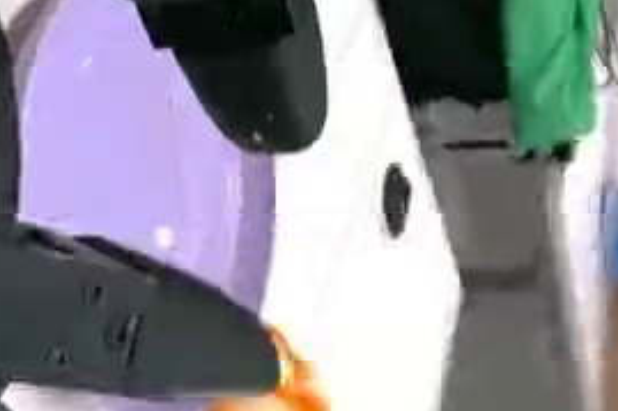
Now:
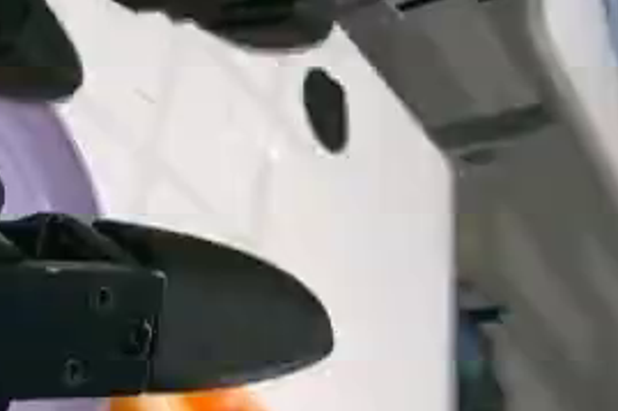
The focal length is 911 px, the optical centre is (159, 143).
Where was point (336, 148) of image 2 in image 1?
[396, 234]
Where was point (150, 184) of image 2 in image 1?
[283, 201]
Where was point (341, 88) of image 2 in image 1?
[408, 183]
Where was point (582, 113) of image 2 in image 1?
[569, 284]
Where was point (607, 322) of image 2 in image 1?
out of view
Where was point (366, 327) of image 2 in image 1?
[383, 386]
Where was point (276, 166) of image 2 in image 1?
[356, 228]
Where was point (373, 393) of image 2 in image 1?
out of view
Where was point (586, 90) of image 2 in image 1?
[577, 266]
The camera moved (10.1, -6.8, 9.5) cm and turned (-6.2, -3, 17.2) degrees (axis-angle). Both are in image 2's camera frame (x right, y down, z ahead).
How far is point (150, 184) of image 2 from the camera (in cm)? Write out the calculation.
In image 1: (283, 201)
Lens distortion: small
With the camera's turn undone = (283, 201) rotated by (6.2, 3, -17.2) degrees = (328, 57)
Disparity in x = 328 - 150 = 178 px
Pixels from centre = 328 - 159 = 169 px
Depth = (focal length × move right - pixels from centre × move ahead) / disparity = (911 × 10.1 - 169 × 9.5) / 178 = (9201.1 - 1605.5) / 178 = 7595.6 / 178 = 42.7 cm
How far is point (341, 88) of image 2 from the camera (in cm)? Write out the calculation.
In image 1: (408, 183)
Lens distortion: small
With the camera's turn undone = (408, 183) rotated by (6.2, 3, -17.2) degrees = (447, 1)
Disparity in x = 447 - 341 = 106 px
Pixels from centre = 447 - 159 = 288 px
Depth = (focal length × move right - pixels from centre × move ahead) / disparity = (911 × 10.1 - 288 × 9.5) / 106 = (9201.1 - 2736) / 106 = 6465.1 / 106 = 61.0 cm
